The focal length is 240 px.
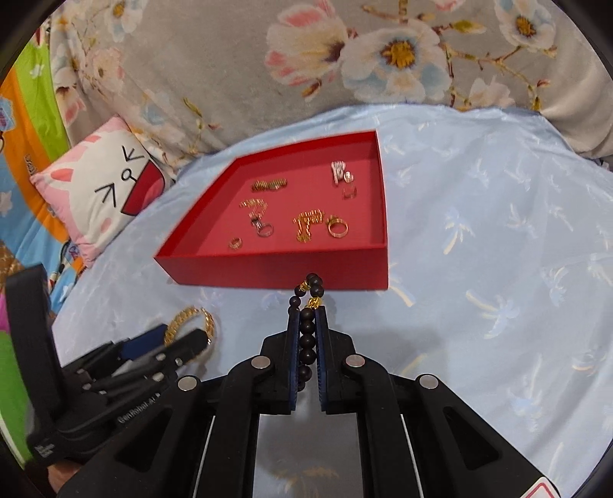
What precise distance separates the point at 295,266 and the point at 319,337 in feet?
0.300

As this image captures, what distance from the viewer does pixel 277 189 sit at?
13.60 inches

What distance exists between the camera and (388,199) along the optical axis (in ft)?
0.853

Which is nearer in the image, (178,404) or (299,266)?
(178,404)

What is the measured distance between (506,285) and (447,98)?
0.435 m

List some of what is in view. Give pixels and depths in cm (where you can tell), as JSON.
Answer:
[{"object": "blue cloth", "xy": [498, 268], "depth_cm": 15.8}, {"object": "red tray", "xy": [276, 270], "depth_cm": 18.9}, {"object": "black bead bracelet", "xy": [307, 337]}, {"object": "bangle", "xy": [190, 321]}]

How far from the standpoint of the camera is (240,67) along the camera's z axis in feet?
1.193

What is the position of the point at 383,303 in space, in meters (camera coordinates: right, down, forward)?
(0.058, 0.036, 0.175)

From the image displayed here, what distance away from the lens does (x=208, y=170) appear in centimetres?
46.1

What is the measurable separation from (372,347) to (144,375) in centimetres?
14.9

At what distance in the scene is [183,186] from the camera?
469 mm

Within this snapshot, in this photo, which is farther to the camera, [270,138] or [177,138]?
[177,138]

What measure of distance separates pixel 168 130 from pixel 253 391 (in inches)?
27.48

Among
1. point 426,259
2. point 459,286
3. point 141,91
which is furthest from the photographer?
point 141,91

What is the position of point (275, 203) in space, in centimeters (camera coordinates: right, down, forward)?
(-4.4, -7.4, 31.9)

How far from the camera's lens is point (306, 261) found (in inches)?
6.85

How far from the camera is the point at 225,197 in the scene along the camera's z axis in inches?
13.86

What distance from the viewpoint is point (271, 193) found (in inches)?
13.50
